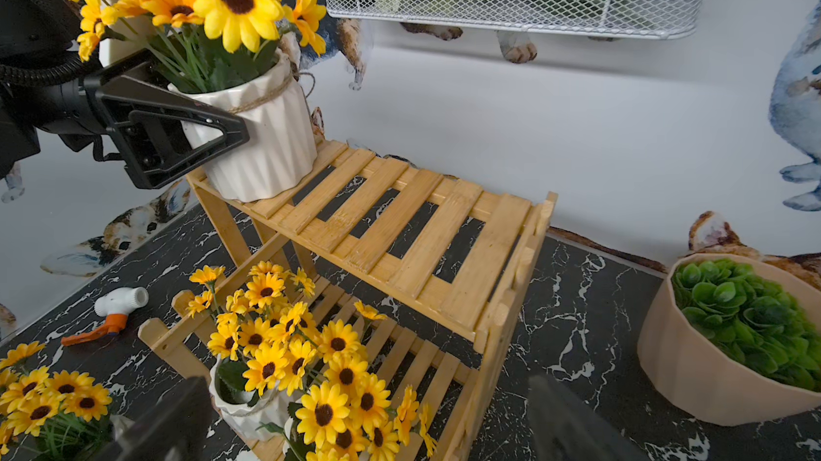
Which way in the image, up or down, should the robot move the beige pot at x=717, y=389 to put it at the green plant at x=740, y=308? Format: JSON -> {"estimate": "up"}
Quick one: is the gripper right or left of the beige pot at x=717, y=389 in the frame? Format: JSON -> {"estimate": "left"}
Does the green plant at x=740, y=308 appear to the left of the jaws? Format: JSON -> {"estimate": false}
